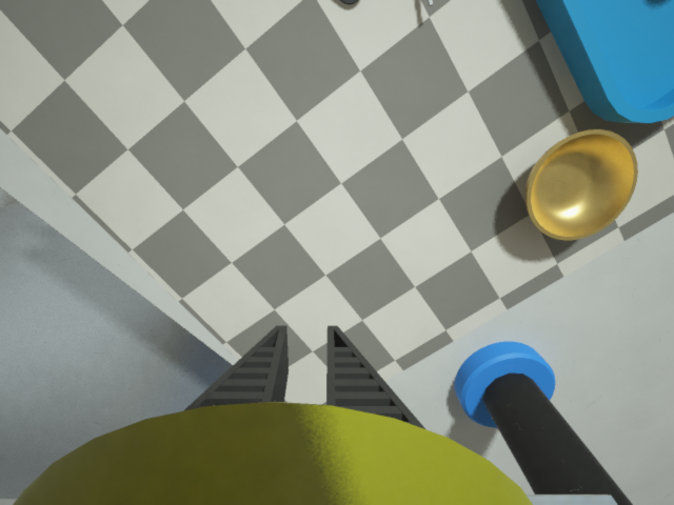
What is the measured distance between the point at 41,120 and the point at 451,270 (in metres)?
0.329

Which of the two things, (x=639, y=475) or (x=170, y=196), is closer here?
(x=170, y=196)

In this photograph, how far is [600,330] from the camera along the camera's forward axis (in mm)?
334

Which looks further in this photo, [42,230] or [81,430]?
[42,230]

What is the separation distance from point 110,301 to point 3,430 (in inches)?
8.22

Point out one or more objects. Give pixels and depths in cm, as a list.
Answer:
- bowl [581, 184]: 27.7 cm

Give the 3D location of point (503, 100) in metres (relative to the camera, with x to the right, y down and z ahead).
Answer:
(0.121, -0.111, 0.256)

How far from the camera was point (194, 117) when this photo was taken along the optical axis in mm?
251

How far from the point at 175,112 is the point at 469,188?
8.90 inches

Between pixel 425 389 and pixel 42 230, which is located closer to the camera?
pixel 425 389

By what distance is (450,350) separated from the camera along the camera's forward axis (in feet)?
1.098

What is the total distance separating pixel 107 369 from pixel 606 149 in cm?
55.3

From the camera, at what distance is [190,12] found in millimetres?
228

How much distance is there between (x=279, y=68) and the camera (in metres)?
0.242

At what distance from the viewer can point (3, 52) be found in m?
0.231

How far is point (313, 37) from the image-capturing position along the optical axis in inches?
9.30

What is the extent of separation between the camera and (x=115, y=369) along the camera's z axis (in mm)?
439

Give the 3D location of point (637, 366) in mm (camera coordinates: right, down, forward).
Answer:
(300, 114, 352)
